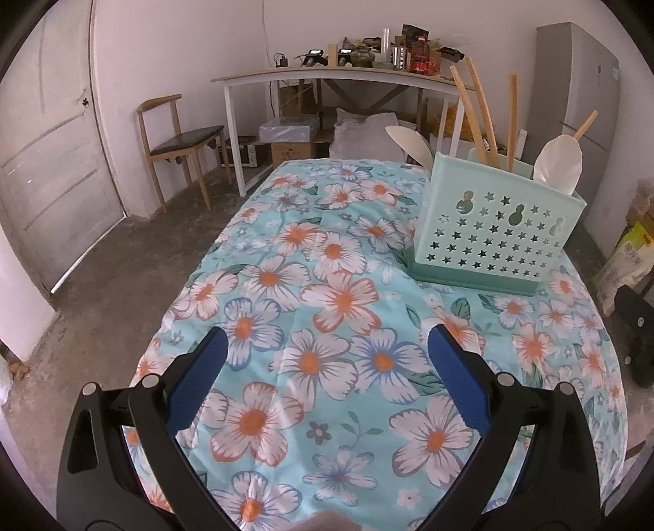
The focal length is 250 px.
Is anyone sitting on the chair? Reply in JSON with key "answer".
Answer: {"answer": "no"}
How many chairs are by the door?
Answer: There is one chair by the door.
What is the depth value of the spot at pixel (141, 97)?
Answer: It's about 91.3 cm away.
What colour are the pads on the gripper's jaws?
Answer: The pads on the gripper's jaws are blue.
